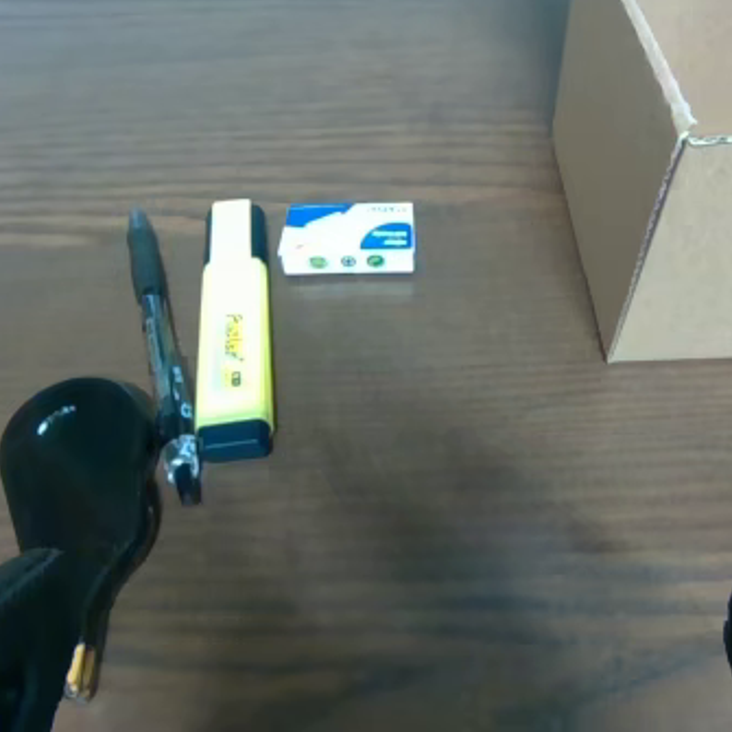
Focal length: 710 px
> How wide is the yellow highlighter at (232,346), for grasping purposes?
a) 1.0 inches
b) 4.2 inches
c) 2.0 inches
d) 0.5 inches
a
